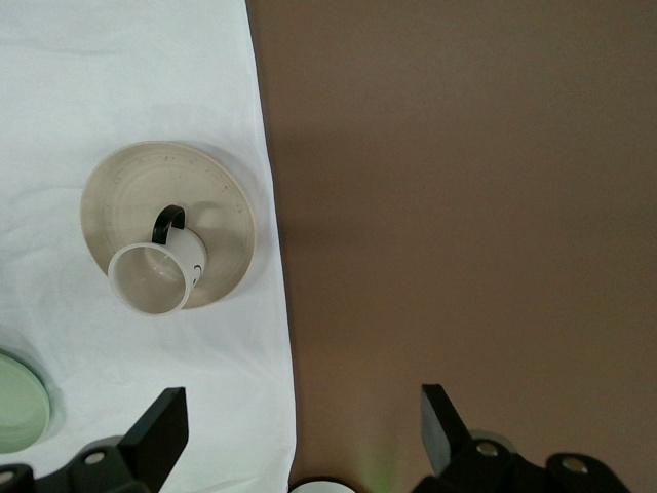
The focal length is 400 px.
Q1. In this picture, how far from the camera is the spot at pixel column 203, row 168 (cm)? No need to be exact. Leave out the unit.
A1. 49

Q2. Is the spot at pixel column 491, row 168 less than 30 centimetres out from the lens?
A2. No

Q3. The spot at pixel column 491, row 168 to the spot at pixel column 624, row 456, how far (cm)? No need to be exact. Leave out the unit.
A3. 54

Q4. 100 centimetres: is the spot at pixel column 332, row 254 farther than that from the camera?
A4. No

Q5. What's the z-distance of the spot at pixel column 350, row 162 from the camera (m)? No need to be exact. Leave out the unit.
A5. 0.50

